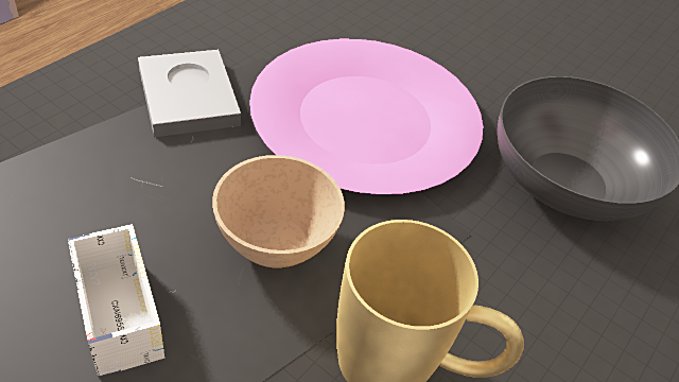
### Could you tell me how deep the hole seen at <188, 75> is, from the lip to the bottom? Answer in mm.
Around 4 millimetres.

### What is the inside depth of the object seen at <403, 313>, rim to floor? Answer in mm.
Around 93 millimetres.

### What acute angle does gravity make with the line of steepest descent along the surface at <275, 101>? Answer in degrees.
Around 78 deg.

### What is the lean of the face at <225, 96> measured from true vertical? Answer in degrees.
Around 90 deg.

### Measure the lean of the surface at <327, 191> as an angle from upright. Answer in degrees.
Around 15 deg.

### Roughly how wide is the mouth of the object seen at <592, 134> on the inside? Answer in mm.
Around 151 millimetres.

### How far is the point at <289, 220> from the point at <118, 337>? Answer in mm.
Around 167 millimetres.

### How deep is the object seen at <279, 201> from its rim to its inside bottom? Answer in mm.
Around 45 millimetres.

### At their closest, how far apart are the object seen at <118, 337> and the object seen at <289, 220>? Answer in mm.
Around 54 millimetres.

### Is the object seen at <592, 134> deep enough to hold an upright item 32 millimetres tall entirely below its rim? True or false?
True.

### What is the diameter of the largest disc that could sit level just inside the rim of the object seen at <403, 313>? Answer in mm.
Around 73 millimetres.

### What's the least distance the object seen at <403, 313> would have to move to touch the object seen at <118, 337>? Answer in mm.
Around 108 millimetres.

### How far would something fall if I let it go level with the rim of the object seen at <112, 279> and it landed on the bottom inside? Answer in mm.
Around 38 millimetres.

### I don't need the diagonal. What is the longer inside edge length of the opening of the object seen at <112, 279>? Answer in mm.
Around 76 millimetres.

